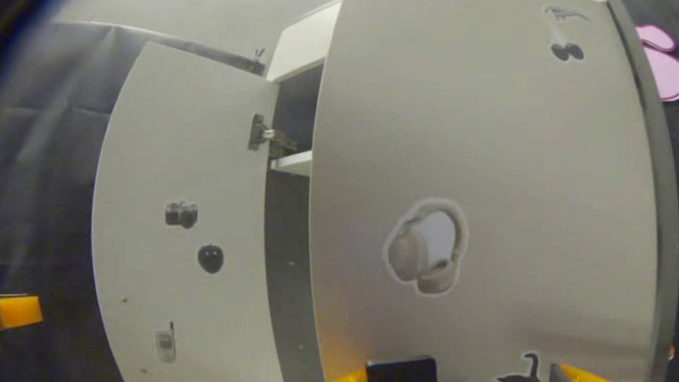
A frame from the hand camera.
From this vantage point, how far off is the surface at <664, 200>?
Roughly 15.7 cm from the viewpoint.
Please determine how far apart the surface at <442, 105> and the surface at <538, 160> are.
~6.7 cm
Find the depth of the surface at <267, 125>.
50.9 cm from the camera.
